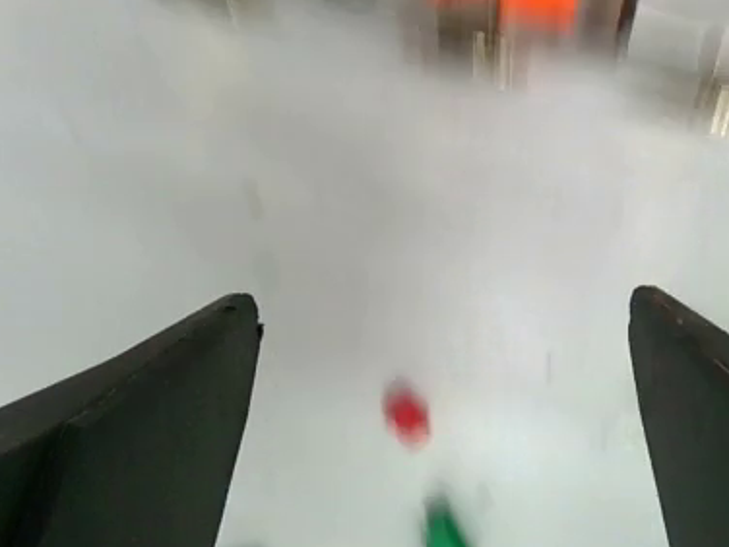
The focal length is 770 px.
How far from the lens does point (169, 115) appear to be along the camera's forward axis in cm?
27.5

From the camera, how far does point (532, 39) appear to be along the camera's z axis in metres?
0.244

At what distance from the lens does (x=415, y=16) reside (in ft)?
0.815

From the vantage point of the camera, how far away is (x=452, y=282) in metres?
0.277

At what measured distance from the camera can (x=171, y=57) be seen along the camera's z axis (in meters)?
0.268

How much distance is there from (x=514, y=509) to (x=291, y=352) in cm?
10.6

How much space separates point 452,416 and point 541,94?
12.5cm

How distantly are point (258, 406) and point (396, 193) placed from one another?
0.101 meters

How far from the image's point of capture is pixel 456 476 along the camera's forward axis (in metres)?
0.302

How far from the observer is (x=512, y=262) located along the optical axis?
27.0cm

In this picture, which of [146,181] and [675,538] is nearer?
[675,538]

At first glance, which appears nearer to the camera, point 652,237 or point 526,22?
point 526,22

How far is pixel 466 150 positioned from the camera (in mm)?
260

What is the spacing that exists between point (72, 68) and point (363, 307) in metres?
0.132

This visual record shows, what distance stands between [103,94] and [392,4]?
0.107m

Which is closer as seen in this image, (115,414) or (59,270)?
(115,414)

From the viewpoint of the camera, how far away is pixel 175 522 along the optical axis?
0.375 feet

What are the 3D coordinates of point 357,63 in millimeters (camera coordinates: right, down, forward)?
(-2, -71, 257)

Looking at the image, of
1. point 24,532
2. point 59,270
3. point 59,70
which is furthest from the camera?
point 59,270

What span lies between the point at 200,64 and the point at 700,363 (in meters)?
0.214

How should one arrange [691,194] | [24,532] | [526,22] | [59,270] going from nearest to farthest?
1. [24,532]
2. [526,22]
3. [691,194]
4. [59,270]

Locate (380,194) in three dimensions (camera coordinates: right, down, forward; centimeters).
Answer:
(0.6, -2.8, 27.1)

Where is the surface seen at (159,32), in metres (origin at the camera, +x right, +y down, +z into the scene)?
(-0.069, -0.083, 0.266)
